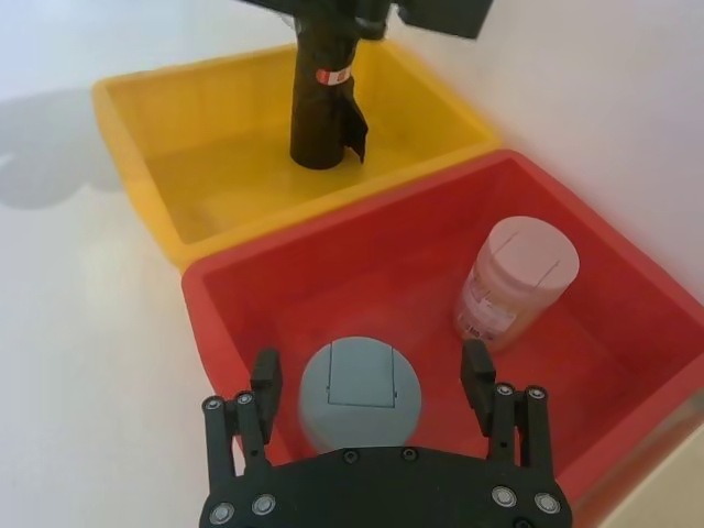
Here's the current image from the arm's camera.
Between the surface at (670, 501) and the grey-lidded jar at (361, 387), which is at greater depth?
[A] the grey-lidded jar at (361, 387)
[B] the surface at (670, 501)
[B]
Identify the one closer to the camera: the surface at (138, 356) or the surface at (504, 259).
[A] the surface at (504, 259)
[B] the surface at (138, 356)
[A]
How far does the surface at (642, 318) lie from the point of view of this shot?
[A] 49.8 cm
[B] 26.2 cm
[B]
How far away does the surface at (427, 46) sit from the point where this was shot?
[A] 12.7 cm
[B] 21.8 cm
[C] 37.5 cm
[C]
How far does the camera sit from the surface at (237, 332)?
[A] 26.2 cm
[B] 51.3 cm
[A]
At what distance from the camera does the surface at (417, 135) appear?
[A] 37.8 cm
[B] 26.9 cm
[A]
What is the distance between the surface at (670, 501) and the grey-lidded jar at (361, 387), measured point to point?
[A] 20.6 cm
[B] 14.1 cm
[A]
